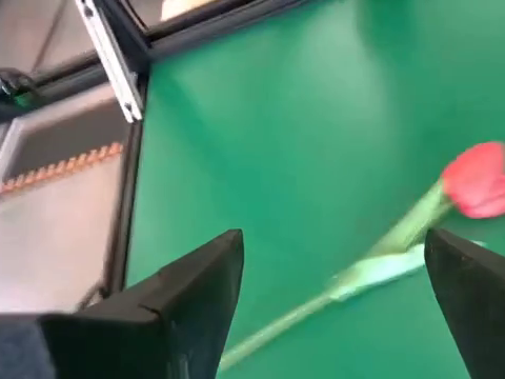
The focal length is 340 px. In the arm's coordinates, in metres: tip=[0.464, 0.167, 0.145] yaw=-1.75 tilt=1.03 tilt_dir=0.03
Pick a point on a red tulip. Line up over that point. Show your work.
Red tulip: pixel (488, 191)
Going straight down, the gripper lands at: (388, 340)
Offset right in the image ≈ 0.078 m
Offset up in the image ≈ 0.078 m
Image right, in the arm's axes = (cos(yaw), sin(yaw)) = (cos(-1.75), sin(-1.75)) = (-0.178, -0.984)
Image up, in the arm's axes = (-sin(yaw), cos(yaw)) = (0.984, -0.178)
Move = offset right · image right + offset up · image up = 0.078 · (-0.178, -0.984) + 0.078 · (0.984, -0.178) = (0.063, -0.091) m
Goal = tip + move = (0.464, 0.167) + (0.063, -0.091) = (0.527, 0.076) m
Length of the move = √(0.063² + (-0.091)²) = 0.111 m
Lined up before the move (within 0.02 m)? 0.111 ≥ 0.02, so no
